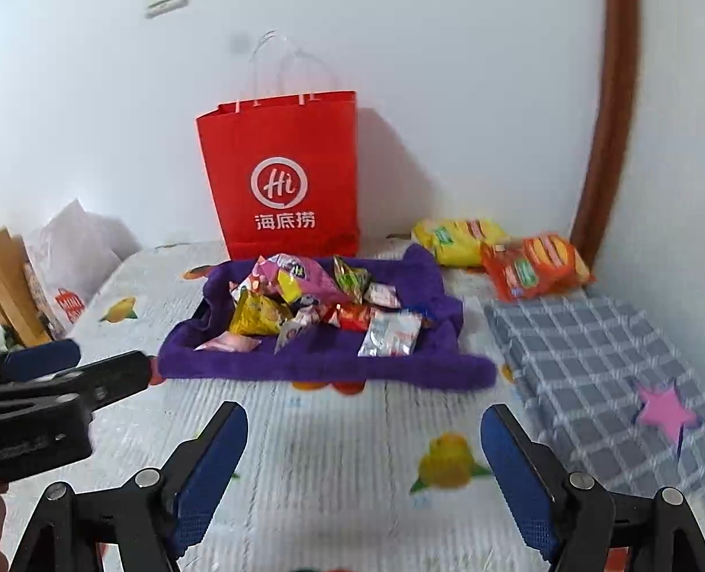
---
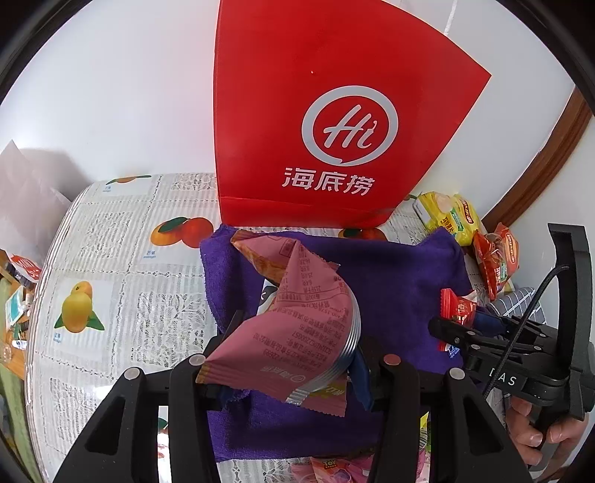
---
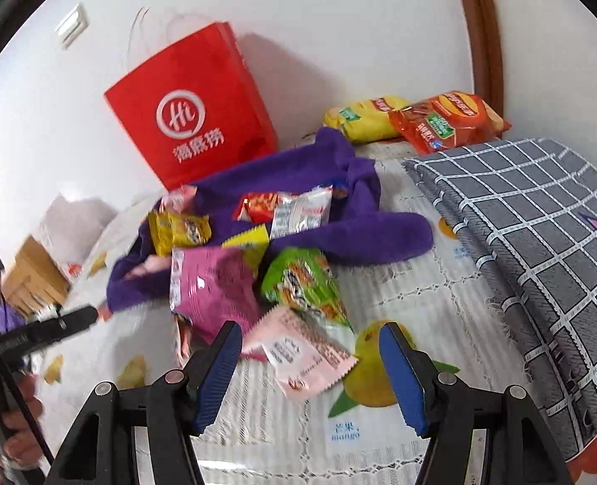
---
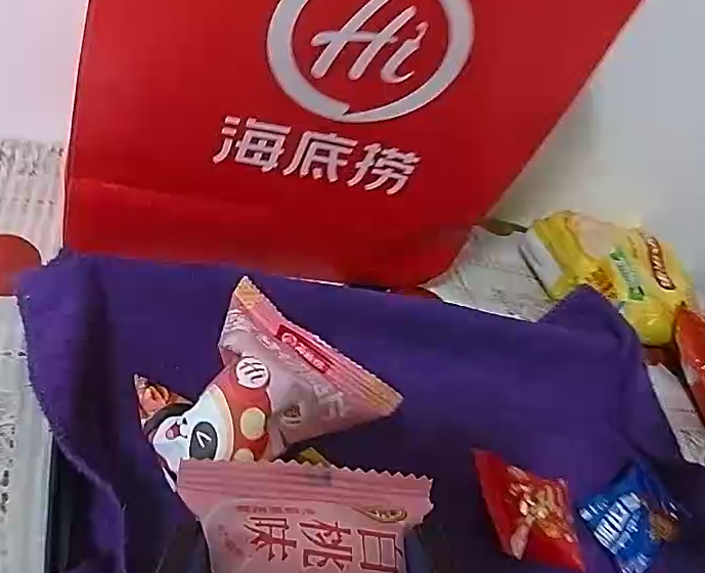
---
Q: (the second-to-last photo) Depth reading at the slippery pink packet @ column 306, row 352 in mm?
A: approx. 163 millimetres
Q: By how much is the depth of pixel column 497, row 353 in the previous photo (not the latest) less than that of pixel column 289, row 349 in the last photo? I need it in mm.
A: 109 millimetres
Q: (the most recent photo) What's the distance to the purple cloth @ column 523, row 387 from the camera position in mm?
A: approx. 354 millimetres
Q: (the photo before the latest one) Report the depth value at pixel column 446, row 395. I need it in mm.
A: approx. 59 millimetres
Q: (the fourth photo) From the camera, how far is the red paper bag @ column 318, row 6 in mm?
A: approx. 232 millimetres
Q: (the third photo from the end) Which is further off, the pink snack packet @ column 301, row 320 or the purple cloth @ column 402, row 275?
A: the purple cloth
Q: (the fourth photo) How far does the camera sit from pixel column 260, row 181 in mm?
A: approx. 297 millimetres
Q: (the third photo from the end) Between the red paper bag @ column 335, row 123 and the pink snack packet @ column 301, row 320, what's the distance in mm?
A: approx. 157 millimetres
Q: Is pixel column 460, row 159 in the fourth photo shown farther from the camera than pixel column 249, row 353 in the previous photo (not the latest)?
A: yes
